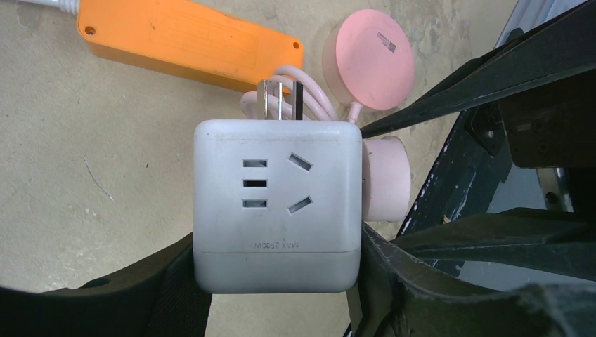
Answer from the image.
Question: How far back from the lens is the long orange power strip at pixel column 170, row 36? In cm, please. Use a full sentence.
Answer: Relative to the camera, the long orange power strip at pixel column 170, row 36 sits at a depth of 21.4 cm.

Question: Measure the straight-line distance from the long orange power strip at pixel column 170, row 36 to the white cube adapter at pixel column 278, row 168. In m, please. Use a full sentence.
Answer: The vector from the long orange power strip at pixel column 170, row 36 to the white cube adapter at pixel column 278, row 168 has a length of 0.175 m.

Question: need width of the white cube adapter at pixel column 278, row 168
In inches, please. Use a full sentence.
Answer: The real width of the white cube adapter at pixel column 278, row 168 is roughly 2.1 in.

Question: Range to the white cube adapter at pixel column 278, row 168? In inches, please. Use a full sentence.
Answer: The camera sees the white cube adapter at pixel column 278, row 168 at a depth of 3.8 in.

